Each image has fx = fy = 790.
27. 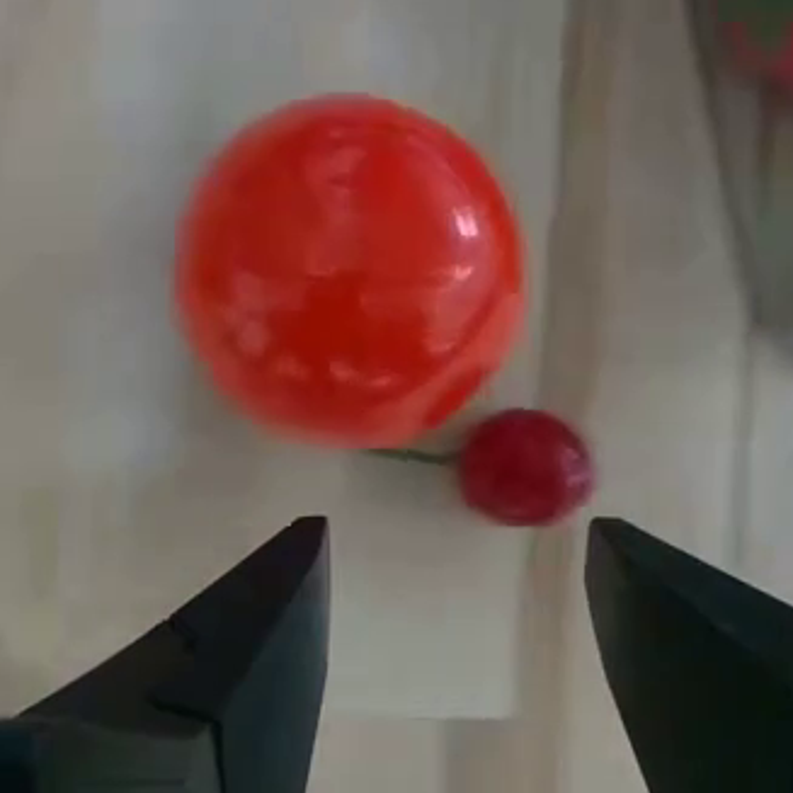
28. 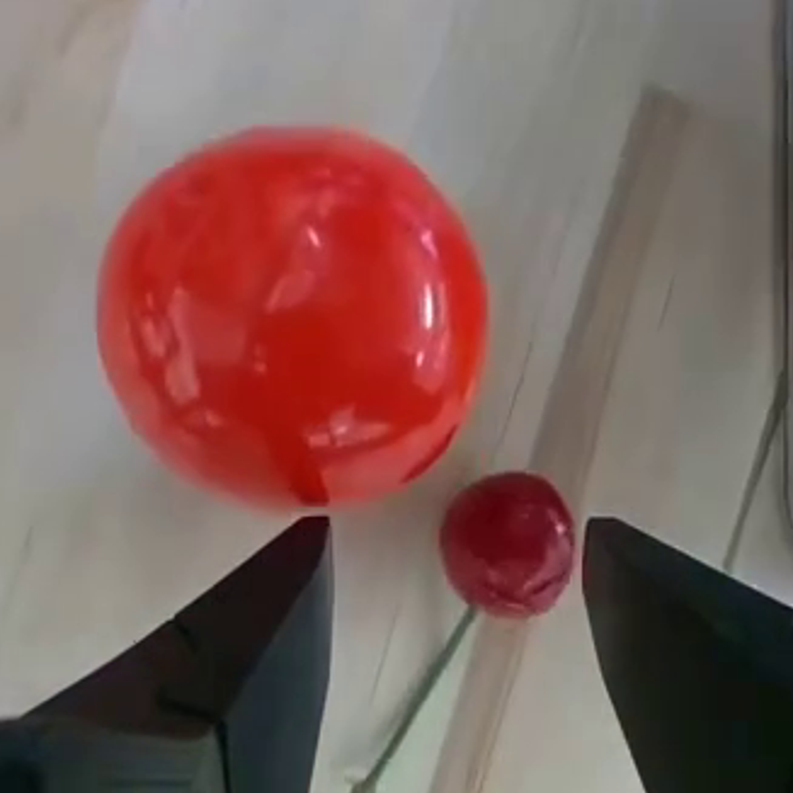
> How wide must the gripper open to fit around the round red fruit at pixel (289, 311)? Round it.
To grasp the round red fruit at pixel (289, 311), the gripper must open about 2 inches.
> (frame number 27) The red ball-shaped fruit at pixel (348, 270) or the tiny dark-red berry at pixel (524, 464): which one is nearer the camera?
Out of the red ball-shaped fruit at pixel (348, 270) and the tiny dark-red berry at pixel (524, 464), closest to the camera is the red ball-shaped fruit.
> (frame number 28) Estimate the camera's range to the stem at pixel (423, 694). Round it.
Along the camera's viewing axis, the stem at pixel (423, 694) is 6 inches out.
